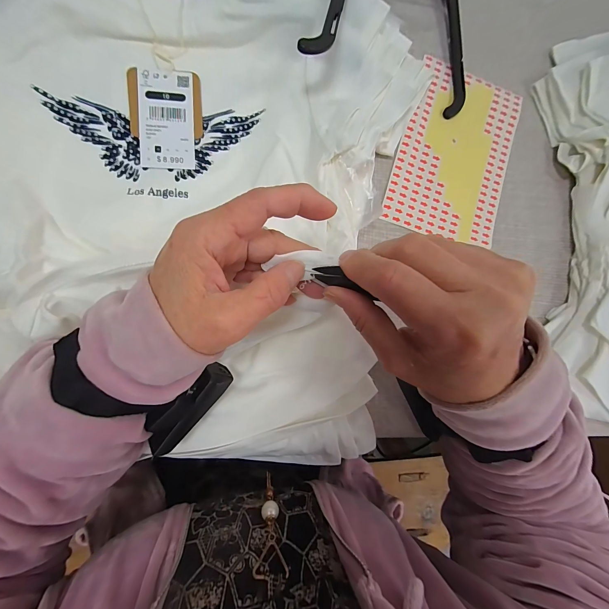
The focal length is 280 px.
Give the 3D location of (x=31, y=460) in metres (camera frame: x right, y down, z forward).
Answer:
(-0.146, 0.083, 0.148)

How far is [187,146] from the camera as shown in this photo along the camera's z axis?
24.9 centimetres

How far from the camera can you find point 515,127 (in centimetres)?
32.6

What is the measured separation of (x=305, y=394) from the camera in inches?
9.44

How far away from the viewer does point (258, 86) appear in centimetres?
26.2

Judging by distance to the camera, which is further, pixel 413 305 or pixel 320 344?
pixel 320 344

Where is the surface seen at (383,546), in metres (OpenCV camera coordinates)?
(0.057, 0.177, 0.205)

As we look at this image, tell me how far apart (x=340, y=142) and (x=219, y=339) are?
20.2 cm

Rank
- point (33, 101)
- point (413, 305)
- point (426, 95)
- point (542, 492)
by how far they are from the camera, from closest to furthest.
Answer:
point (413, 305) → point (542, 492) → point (33, 101) → point (426, 95)

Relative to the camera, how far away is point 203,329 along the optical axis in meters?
0.138

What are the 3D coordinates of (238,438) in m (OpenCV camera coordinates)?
(-0.054, 0.109, 0.228)

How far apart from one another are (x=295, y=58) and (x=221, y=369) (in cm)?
28.9

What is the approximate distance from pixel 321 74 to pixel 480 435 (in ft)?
1.066

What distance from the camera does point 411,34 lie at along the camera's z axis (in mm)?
318

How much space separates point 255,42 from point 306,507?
1.324 ft

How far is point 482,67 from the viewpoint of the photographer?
0.332 m

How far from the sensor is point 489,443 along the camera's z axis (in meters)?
0.172

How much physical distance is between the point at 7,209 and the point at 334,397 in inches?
11.32

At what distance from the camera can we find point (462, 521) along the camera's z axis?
25.8 cm

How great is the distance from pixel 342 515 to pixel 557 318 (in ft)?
0.957

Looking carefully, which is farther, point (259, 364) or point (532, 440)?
point (259, 364)

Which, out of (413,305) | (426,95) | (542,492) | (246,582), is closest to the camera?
(413,305)
